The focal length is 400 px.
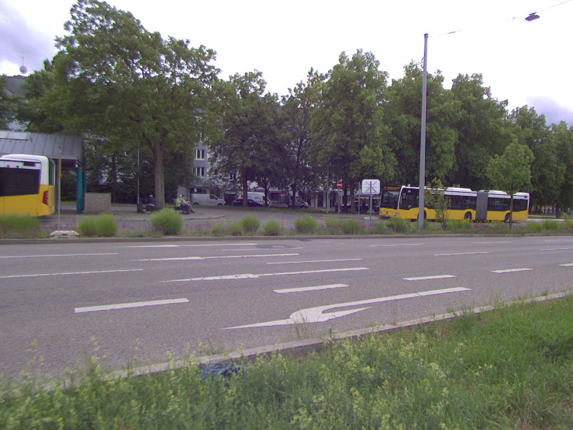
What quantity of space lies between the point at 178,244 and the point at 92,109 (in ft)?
69.2

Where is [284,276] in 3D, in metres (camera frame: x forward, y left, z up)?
(7.61, 0.04, -1.13)

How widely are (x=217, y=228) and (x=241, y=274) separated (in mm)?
8657

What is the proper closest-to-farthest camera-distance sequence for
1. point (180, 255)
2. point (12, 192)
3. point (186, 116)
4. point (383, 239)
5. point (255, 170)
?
point (180, 255) → point (383, 239) → point (12, 192) → point (186, 116) → point (255, 170)

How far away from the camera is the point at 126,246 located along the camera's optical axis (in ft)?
38.1

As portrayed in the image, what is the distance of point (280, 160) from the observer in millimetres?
43294

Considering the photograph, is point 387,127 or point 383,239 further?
point 387,127

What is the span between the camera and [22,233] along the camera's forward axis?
12918 millimetres

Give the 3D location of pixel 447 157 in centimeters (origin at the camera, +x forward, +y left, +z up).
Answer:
(3686, -1488, 508)

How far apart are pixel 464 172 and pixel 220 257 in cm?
4099

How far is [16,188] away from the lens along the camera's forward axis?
18.1 metres

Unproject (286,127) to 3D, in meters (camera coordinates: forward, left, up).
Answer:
(45.37, -0.05, 9.47)

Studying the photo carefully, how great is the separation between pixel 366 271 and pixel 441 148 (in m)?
31.9

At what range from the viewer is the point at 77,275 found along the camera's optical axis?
7109 mm

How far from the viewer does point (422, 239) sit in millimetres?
17186

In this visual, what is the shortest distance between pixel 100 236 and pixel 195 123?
18.6 meters

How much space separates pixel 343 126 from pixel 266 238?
24625 mm

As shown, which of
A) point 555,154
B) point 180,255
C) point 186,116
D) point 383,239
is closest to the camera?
point 180,255

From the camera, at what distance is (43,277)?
6.96 m

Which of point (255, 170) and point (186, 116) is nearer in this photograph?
point (186, 116)

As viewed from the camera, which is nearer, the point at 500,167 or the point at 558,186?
the point at 500,167

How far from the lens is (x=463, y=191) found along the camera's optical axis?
3662 cm

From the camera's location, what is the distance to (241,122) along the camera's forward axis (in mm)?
42356
